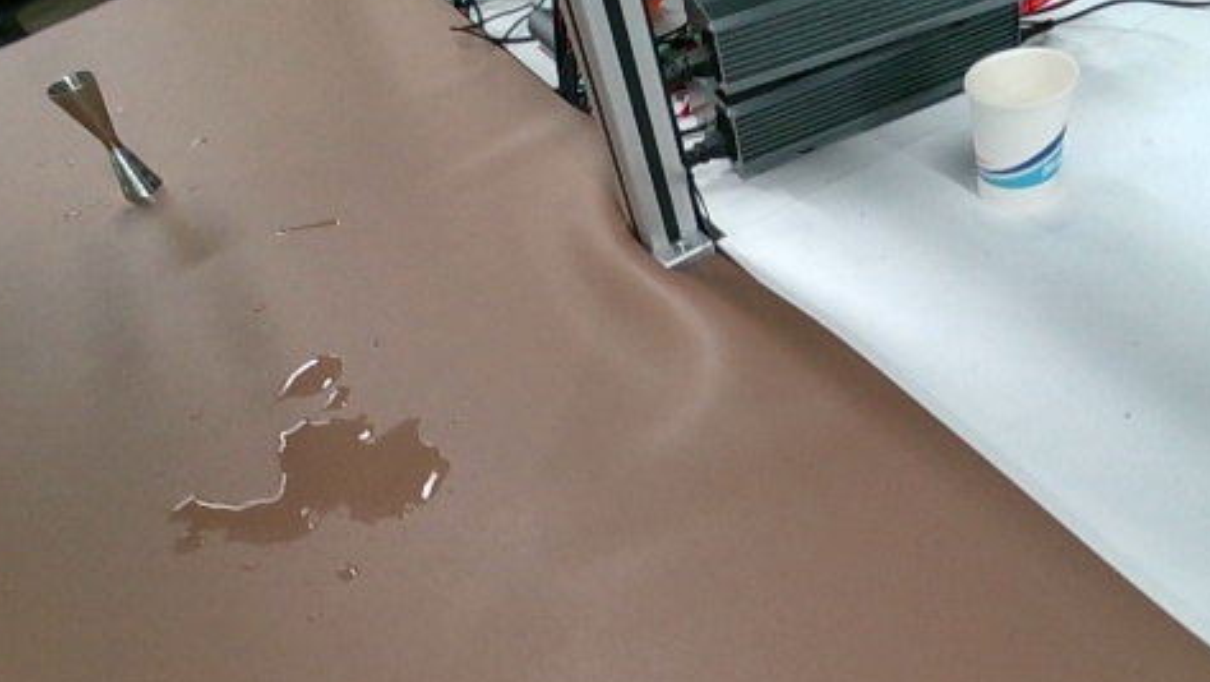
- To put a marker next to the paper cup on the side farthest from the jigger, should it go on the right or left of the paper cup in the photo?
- right
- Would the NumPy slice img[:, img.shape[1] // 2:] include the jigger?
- no
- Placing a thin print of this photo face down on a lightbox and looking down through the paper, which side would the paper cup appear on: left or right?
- left
